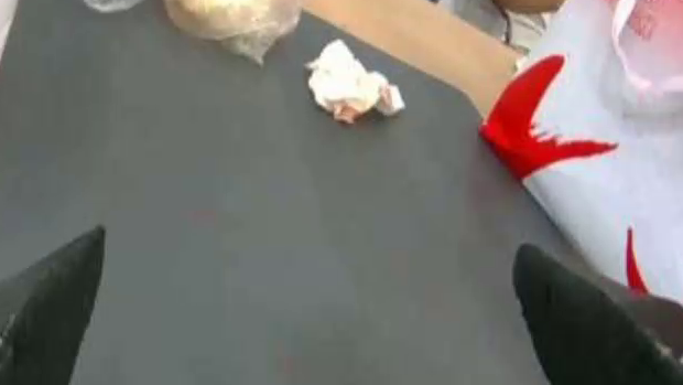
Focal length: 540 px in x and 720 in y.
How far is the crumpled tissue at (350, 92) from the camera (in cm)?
41.7
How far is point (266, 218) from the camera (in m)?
0.286
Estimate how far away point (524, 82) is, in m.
0.486
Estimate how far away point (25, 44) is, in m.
0.277
